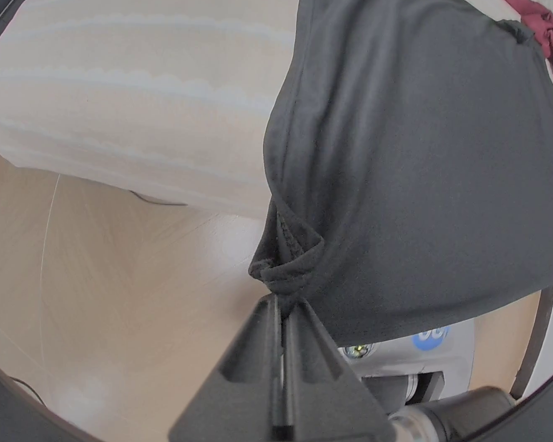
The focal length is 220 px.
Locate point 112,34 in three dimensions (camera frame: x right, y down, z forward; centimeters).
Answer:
(-17.7, -18.7, 14.0)

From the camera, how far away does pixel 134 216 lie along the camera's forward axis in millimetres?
580

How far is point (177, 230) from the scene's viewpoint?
23.01 inches

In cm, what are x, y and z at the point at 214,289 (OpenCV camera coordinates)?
(-16.8, 19.0, 57.5)

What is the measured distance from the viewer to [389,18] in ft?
0.51

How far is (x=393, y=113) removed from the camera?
0.500 ft

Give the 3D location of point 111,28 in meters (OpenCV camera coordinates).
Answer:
(-0.184, -0.199, 0.140)

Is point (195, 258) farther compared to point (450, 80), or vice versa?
point (195, 258)

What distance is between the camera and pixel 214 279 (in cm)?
57.8

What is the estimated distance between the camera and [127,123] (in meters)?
0.16

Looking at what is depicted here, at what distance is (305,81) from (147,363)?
31.39 inches

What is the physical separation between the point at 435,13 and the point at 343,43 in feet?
0.57

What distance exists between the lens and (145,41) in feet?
0.47

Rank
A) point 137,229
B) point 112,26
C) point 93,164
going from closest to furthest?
1. point 112,26
2. point 93,164
3. point 137,229

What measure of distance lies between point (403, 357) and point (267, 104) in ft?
1.48

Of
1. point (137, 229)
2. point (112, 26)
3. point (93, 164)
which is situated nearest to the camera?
point (112, 26)

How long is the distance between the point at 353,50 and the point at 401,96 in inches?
2.40

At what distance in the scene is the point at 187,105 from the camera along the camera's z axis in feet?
0.49

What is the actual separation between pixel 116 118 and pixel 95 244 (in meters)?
0.61

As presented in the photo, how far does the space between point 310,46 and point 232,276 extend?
549 millimetres

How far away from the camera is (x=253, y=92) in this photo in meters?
0.15

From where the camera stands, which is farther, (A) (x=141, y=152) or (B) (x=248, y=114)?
(A) (x=141, y=152)
